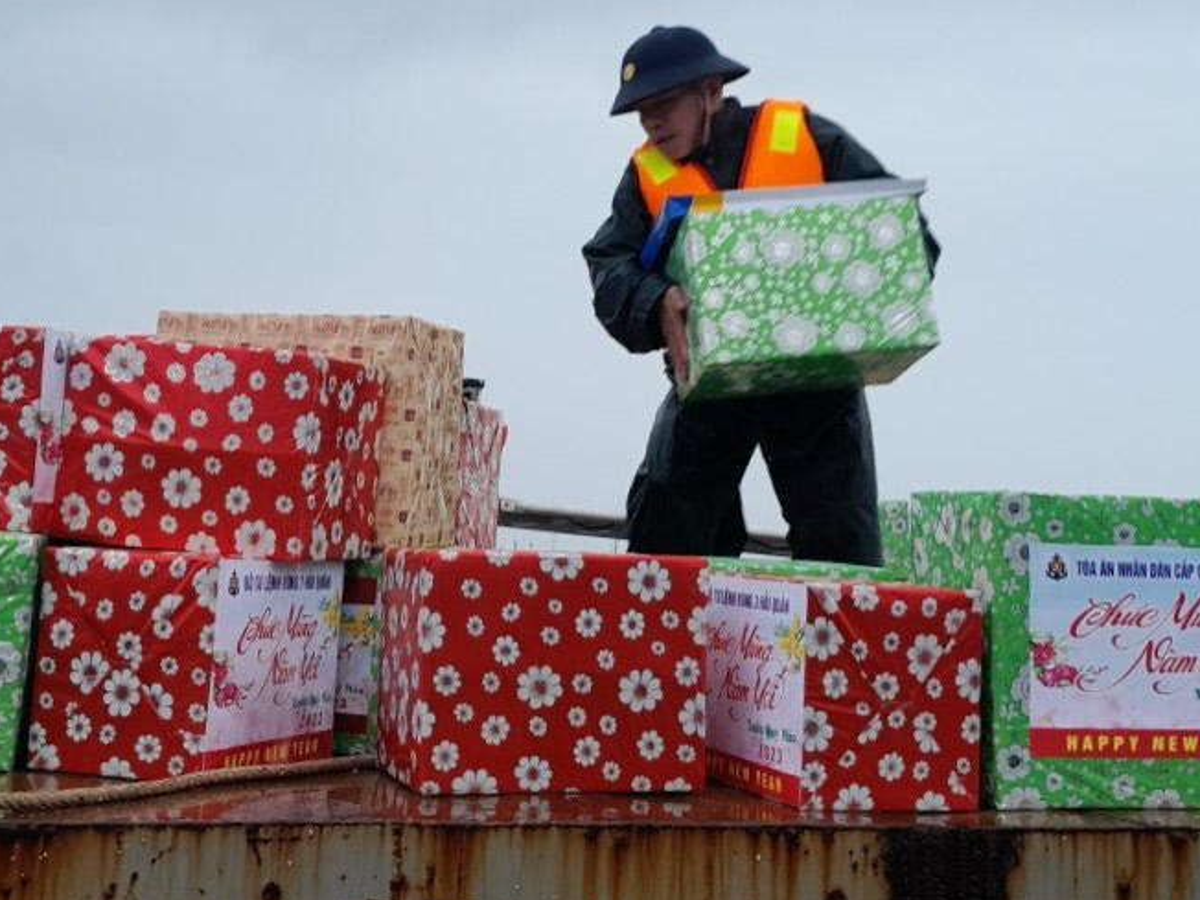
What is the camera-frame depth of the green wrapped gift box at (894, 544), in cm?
345.7
